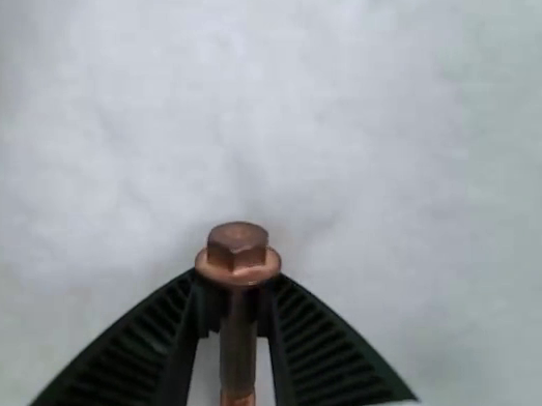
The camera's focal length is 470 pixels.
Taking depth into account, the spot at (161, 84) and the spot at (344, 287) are 72 millimeters apart.
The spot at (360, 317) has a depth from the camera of 131 millimeters.
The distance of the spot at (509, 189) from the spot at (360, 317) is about 51 millimeters.
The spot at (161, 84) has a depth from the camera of 114 millimeters.
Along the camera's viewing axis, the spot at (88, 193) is 122 millimeters out.
